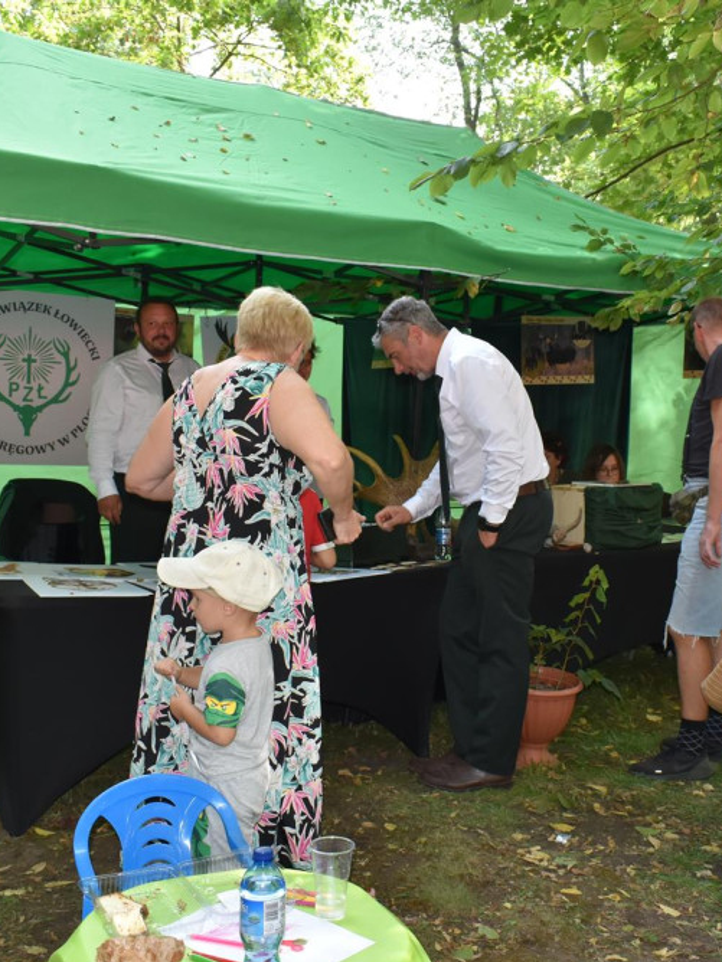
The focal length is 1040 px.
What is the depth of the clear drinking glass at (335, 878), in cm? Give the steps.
Endpoints: (335, 836), (323, 918)
Physical size: about 14.1 cm
Size in pixels = sqrt((335 - 323)^2 + (918 - 836)^2) = 83 px
Depth = focal length * physical size / size in pixels = 1040 * 14.1 / 83 = 176.7 cm
